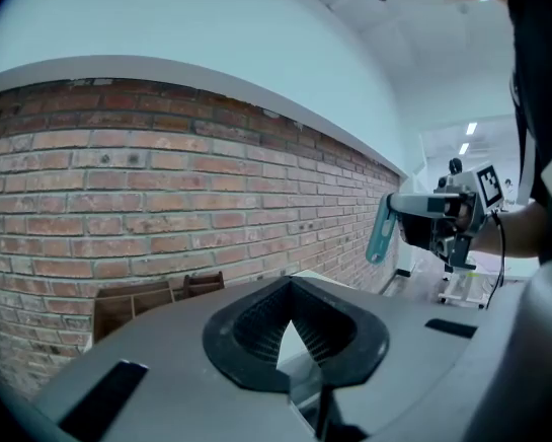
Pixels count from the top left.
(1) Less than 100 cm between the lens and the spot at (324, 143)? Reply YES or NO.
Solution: YES
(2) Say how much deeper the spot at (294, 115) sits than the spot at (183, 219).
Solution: 9.7 cm
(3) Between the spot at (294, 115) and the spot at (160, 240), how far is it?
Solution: 62.7 cm
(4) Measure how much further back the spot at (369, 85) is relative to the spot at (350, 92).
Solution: 17.8 cm
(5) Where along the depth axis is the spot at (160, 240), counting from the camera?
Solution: 37.9 cm
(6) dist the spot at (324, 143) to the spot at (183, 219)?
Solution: 73.3 cm
